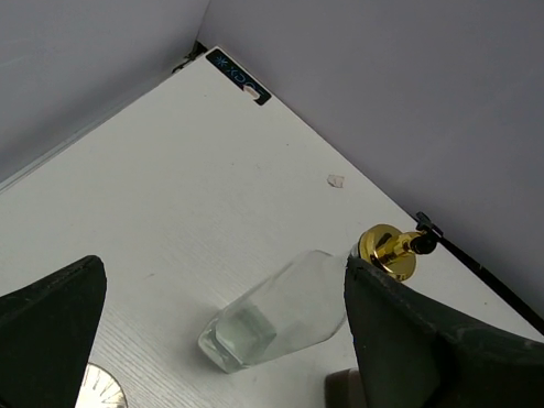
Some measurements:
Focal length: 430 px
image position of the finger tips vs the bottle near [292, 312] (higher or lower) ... higher
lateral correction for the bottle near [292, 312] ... right
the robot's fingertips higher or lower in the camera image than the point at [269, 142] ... lower
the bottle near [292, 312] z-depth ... 12 inches
